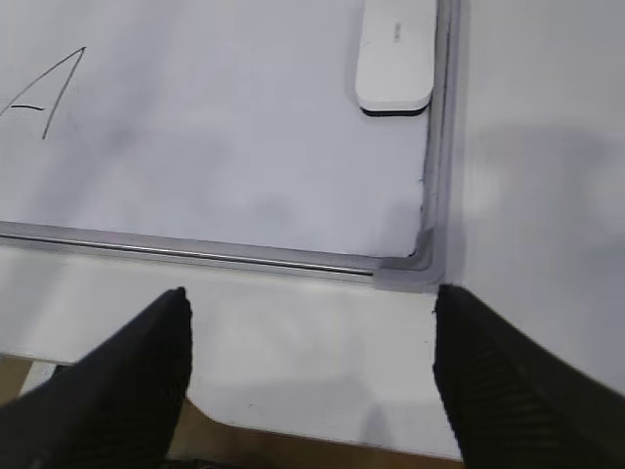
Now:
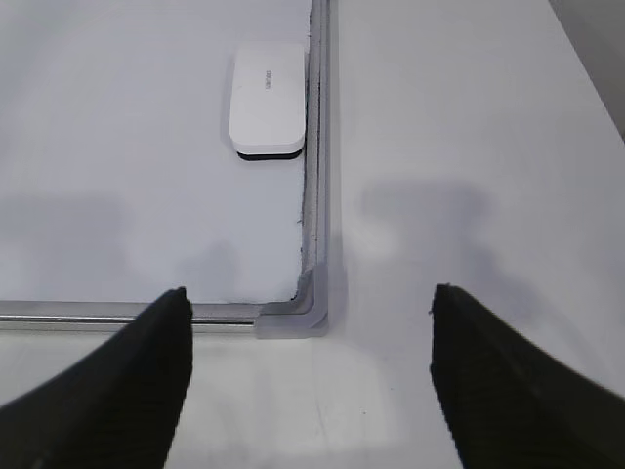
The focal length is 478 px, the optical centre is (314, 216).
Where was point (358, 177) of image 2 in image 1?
[485, 136]
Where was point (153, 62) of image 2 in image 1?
[283, 14]
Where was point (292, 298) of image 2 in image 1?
[410, 254]
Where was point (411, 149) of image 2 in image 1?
[546, 107]
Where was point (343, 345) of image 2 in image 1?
hidden
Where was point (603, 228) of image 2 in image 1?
out of view
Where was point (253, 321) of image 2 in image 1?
[372, 273]
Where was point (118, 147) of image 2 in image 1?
[252, 100]
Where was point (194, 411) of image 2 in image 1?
[317, 346]
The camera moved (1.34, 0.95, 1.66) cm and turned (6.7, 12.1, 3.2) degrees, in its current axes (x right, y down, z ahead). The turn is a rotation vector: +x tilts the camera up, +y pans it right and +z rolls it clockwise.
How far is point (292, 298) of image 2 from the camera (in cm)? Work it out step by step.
Same point in image 1: (410, 254)
Lens distortion: small
Without the rotation = (410, 254) rotated by (-6.7, -12.1, -3.2) degrees = (312, 307)
Disparity in x = 312 - 292 = 20 px
Pixels from centre = 312 - 314 = -2 px
Depth = (focal length · move right - pixels from centre · move ahead) / disparity = (478 · 1.34 - (-2) · 1.66) / 20 = (640.52 - (-3.32)) / 20 = 643.84 / 20 = 32.2 cm
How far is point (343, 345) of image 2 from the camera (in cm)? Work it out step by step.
Same point in image 1: hidden, so can't triangulate
Estimated depth ≈ 31.3 cm
